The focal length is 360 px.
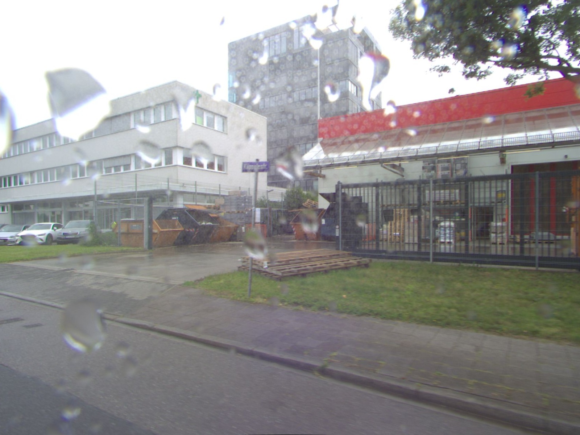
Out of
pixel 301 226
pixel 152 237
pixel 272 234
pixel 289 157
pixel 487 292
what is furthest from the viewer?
pixel 289 157

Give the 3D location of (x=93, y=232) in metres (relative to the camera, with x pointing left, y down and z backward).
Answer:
(10.89, 0.80, -19.59)

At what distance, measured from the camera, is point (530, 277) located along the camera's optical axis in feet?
27.1

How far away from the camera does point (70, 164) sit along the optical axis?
37209mm

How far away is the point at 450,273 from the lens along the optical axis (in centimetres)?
887

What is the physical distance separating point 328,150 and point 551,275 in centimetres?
2069

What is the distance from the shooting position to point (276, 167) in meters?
71.7

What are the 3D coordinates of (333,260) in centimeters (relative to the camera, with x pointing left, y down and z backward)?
(-125, 119, -1031)

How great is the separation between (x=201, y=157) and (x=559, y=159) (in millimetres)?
28991

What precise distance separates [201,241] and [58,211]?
89.0 feet

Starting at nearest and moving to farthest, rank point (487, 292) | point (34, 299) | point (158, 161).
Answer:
1. point (487, 292)
2. point (34, 299)
3. point (158, 161)

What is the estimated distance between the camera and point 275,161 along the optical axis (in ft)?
236

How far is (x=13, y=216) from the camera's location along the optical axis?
44119 millimetres

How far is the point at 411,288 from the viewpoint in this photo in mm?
7468

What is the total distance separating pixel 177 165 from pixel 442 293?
1003 inches

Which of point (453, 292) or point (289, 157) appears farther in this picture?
point (289, 157)

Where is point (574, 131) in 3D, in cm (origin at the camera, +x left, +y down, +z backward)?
(-1573, -457, -2002)

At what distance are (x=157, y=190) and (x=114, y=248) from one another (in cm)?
1246

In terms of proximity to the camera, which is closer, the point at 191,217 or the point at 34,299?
the point at 34,299

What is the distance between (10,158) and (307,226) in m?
42.8

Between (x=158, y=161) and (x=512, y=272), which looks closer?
(x=512, y=272)

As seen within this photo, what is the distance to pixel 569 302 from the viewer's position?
20.4ft

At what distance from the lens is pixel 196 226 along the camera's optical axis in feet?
66.8
